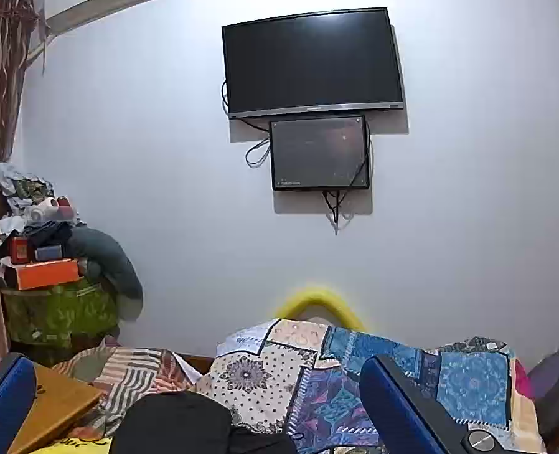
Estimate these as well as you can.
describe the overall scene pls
It's an indoor room with a plain pale wall and a dark screen mounted high up, with a smaller dark panel and loose cables beneath it. Colourful patterned fabric covers the lower part of the view, and a cluttered pile of items sits on the left. Parts of a blue and black gripper show at the bottom.
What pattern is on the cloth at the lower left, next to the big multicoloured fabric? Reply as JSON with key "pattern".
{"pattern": "striped"}
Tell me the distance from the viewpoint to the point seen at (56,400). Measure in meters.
0.75
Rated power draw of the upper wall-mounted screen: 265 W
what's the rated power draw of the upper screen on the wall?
The upper screen's rated power draw is 265 W.
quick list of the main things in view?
A wall-mounted screen with a dark panel below it, hanging cables, patchwork fabric, a striped cloth, a yellow curved object, a pile of items on the left, a curtain and blue-and-black gripper jaws.
